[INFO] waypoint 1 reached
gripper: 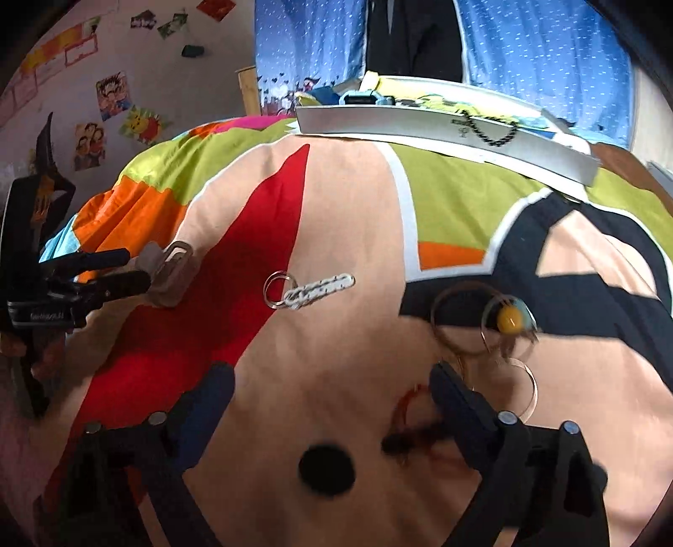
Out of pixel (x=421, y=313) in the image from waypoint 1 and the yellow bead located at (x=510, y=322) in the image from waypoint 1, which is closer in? the yellow bead located at (x=510, y=322) in the image from waypoint 1
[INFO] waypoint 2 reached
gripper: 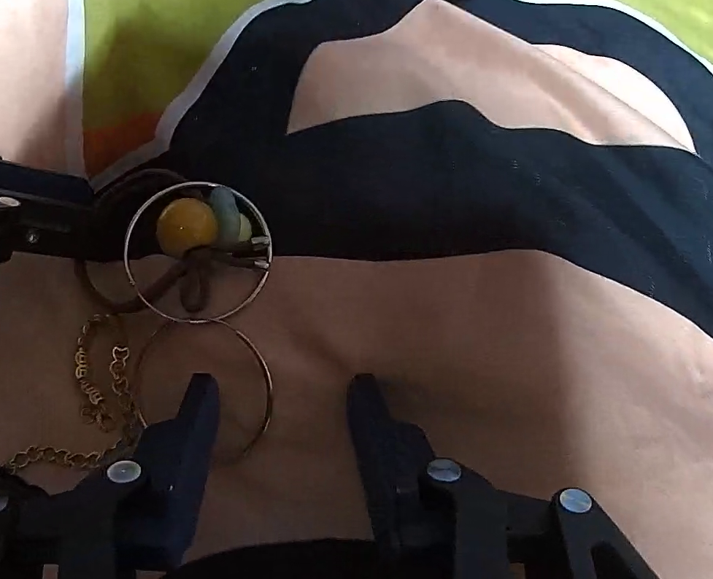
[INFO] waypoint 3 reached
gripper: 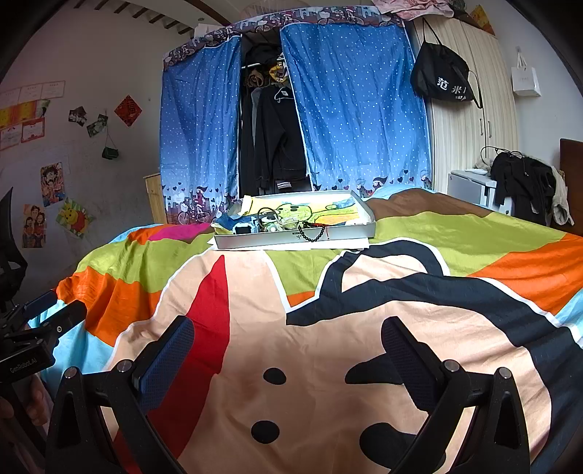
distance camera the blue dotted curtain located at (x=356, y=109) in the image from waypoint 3 Roughly 915 mm from the viewpoint.
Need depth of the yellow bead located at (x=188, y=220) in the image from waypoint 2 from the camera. About 119 mm from the camera.
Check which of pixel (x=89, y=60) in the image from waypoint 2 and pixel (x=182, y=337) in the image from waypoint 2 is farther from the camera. Pixel (x=89, y=60) in the image from waypoint 2 is the more distant one.
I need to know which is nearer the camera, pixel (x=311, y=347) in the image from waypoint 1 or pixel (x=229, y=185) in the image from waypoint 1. Pixel (x=311, y=347) in the image from waypoint 1 is closer.
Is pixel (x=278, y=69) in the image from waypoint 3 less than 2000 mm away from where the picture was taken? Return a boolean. true
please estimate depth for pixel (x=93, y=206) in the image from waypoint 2 I'd say 137 mm.
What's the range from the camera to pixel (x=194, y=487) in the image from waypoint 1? 85 mm or so.
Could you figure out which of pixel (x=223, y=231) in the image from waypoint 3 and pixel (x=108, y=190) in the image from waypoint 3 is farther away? Pixel (x=108, y=190) in the image from waypoint 3.
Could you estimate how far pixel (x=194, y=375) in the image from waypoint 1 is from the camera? Pixel (x=194, y=375) in the image from waypoint 1 sits about 146 mm away.
